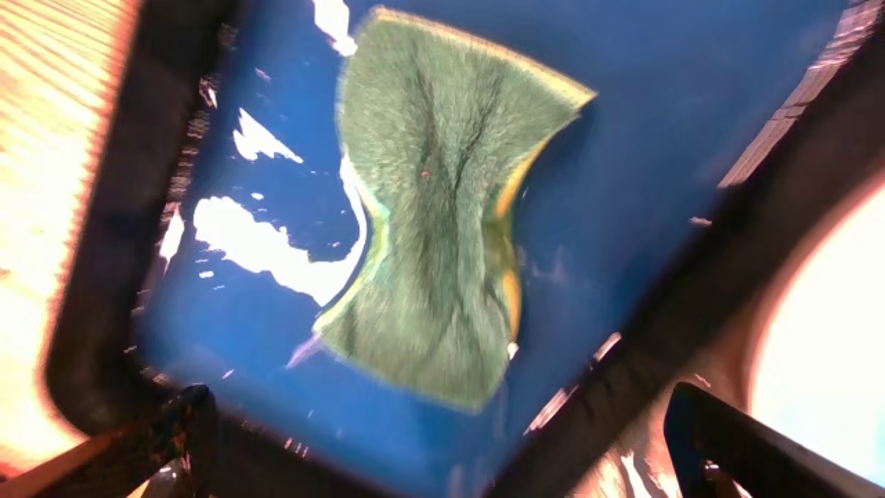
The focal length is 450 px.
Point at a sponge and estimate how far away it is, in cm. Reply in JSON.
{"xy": [457, 108], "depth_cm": 12.5}
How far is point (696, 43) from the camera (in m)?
0.137
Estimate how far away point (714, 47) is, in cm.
13.7
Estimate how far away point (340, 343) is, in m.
0.156
